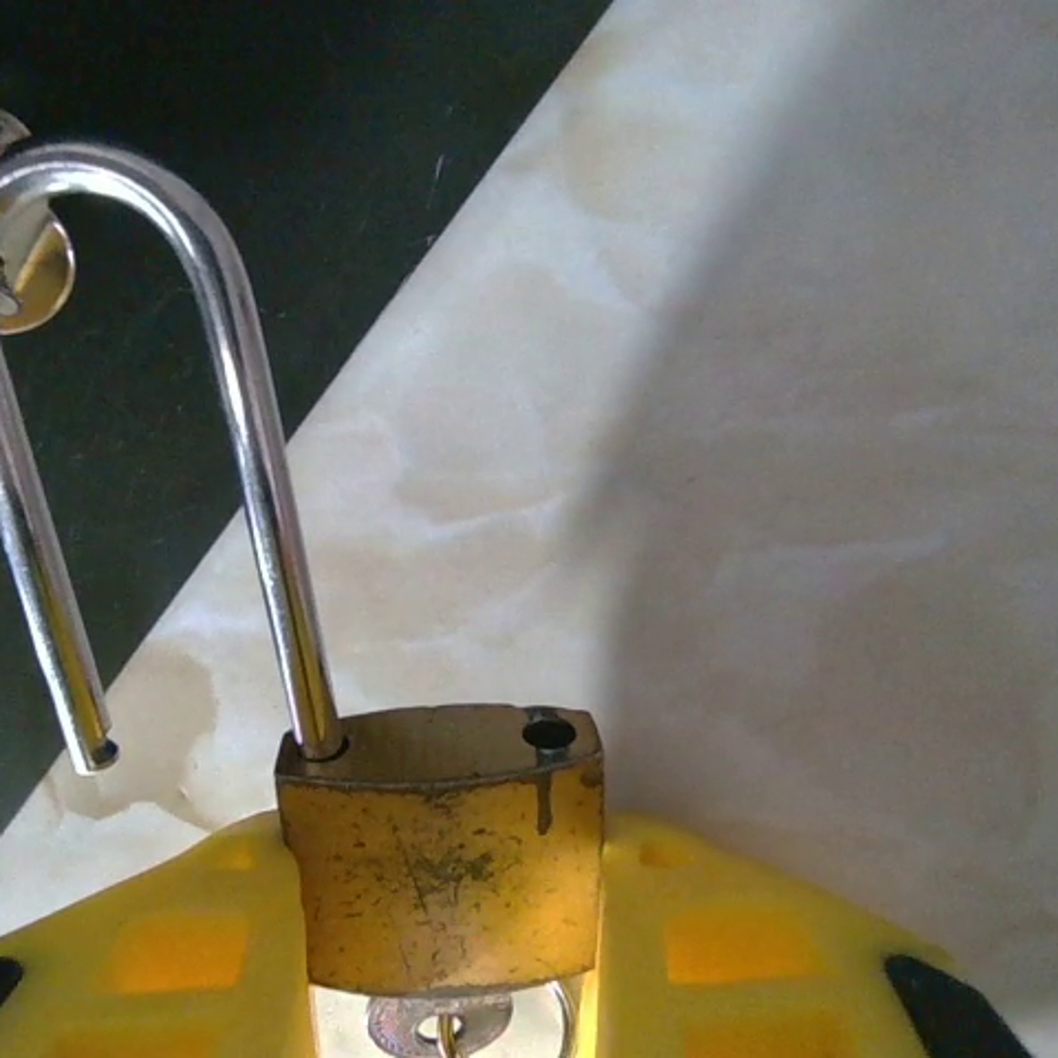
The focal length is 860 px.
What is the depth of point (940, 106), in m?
0.084
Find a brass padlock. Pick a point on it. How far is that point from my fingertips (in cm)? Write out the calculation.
Where the fingertips would meet: at (434, 856), depth ~ 9.4 cm
Brass padlock: at (444, 838), depth ~ 7.9 cm
Forward = object depth - fingertip depth = 7.9 - 9.4 = -1.5 cm
Right of the fingertips ~ 0.1 cm
Down from the fingertips ~ -0.7 cm
Straight-line distance = sqrt(forward**2 + right**2 + down**2) = sqrt((-1.5)**2 + 0.1**2 + (-0.7)**2) = 1.7 cm
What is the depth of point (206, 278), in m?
0.072
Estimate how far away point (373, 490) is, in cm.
11.3
